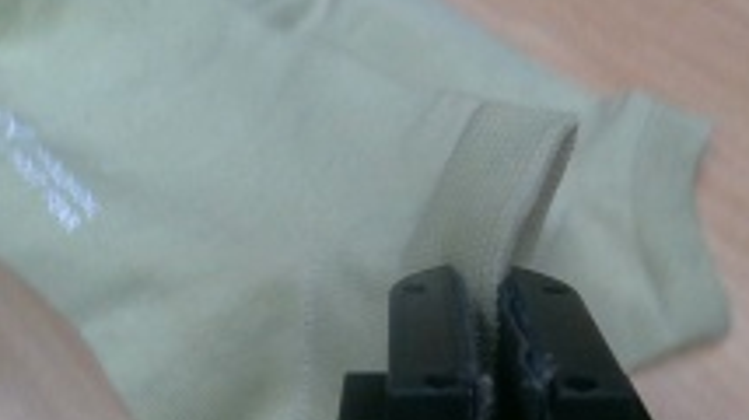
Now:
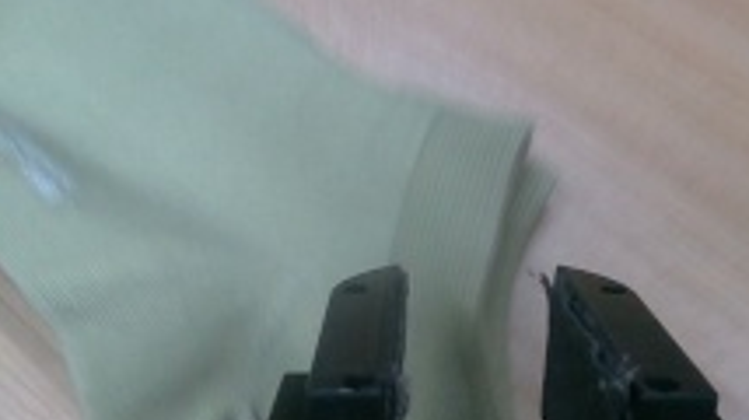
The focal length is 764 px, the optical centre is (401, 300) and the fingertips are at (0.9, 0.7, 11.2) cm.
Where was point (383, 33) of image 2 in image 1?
[624, 48]
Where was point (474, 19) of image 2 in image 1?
[687, 43]
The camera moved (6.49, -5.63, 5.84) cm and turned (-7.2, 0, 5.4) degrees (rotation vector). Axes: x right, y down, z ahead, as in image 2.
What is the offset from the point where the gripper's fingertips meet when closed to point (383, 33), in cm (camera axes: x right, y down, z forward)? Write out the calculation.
In image 1: (624, 48)
Lens distortion: small
Corrected for the turn = (624, 48) rotated by (7.2, 0, -5.4) degrees = (605, -85)
Parallax in x = 605 - 383 = 222 px
Pixels from centre = 605 - 401 = 204 px
Depth = (focal length * move right - pixels from centre * move ahead) / parallax = (764 * 6.49 - 204 * 5.84) / 222 = (4958.36 - 1191.36) / 222 = 3767 / 222 = 17.0 cm
Right of the camera = (x - centre x) * depth / focal length = (383 - 401) * 17.0 / 764 = -0.4 cm
Down from the camera = (y - centre y) * depth / focal length = (33 - 300) * 17.0 / 764 = -5.9 cm
From the fingertips = (right, down, depth) - fingertips = (-0.4, -5.9, 17.0) - (0.9, 0.7, 11.2) = (-1.3, -6.6, 5.8) cm
Is that point where the fingertips would close? no
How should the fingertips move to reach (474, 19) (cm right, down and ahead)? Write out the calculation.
In image 1: (687, 43)
Lens distortion: small
Corrected for the turn = (687, 43) rotated by (7.2, 0, -5.4) degrees = (671, -97)
Parallax in x = 671 - 474 = 197 px
Pixels from centre = 671 - 401 = 270 px
Depth = (focal length * move right - pixels from centre * move ahead) / parallax = (764 * 6.49 - 270 * 5.84) / 197 = (4958.36 - 1576.8) / 197 = 3381.56 / 197 = 17.2 cm
Right of the camera = (x - centre x) * depth / focal length = (474 - 401) * 17.2 / 764 = 1.6 cm
Down from the camera = (y - centre y) * depth / focal length = (19 - 300) * 17.2 / 764 = -6.3 cm
From the fingertips = (right, down, depth) - fingertips = (1.6, -6.3, 17.2) - (0.9, 0.7, 11.2) = (0.7, -7.0, 6.0) cm
Is that point where the fingertips would close? no
